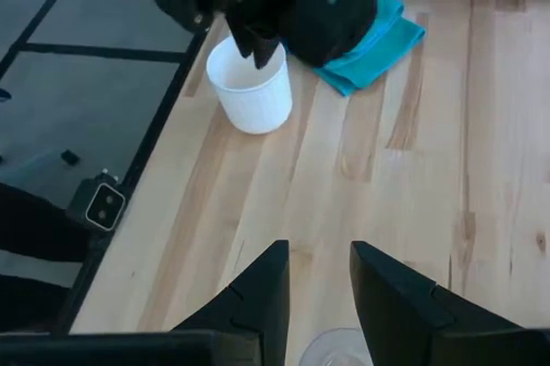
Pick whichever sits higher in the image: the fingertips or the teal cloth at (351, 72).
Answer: the teal cloth at (351, 72)
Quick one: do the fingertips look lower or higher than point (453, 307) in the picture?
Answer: higher
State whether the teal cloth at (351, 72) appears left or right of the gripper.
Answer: right
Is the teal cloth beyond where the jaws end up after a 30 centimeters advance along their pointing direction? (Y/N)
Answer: Y
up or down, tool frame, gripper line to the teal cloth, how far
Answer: 4.5 centimeters up
